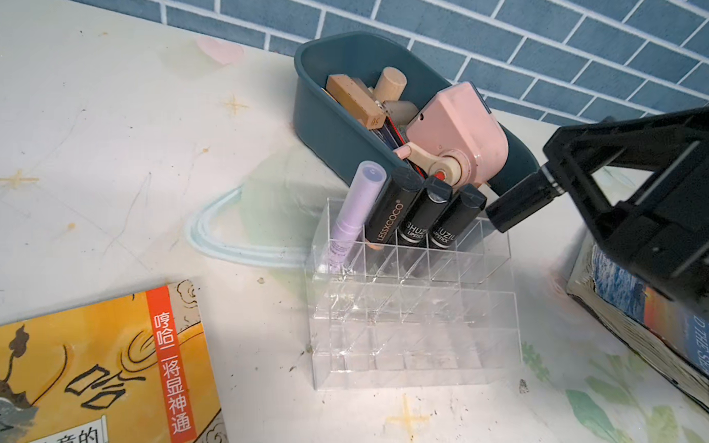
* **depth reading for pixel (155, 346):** 181 millimeters
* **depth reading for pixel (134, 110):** 311 millimeters
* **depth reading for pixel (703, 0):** 562 millimeters
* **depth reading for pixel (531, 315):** 334 millimeters
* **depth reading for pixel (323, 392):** 218 millimeters
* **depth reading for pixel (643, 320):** 342 millimeters
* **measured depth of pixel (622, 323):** 339 millimeters
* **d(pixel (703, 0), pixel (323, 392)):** 717 millimeters
